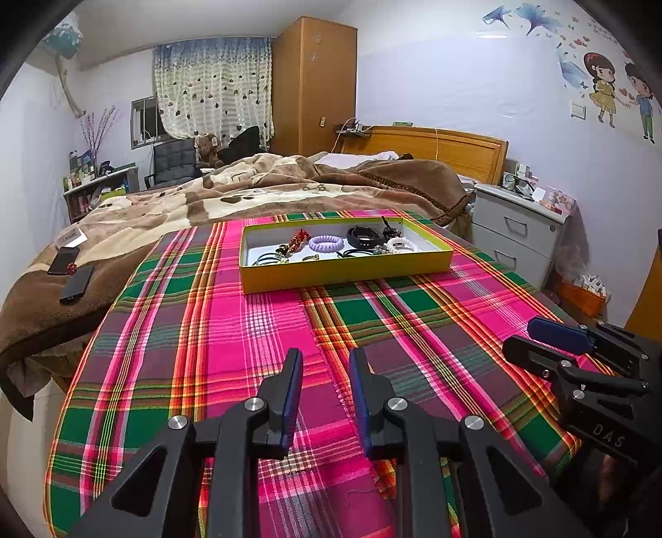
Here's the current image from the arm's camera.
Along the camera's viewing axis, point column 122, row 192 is 60.8 in out.
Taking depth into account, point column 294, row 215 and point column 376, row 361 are 16.2 in apart.
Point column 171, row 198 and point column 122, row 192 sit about 52.3 in from each other.
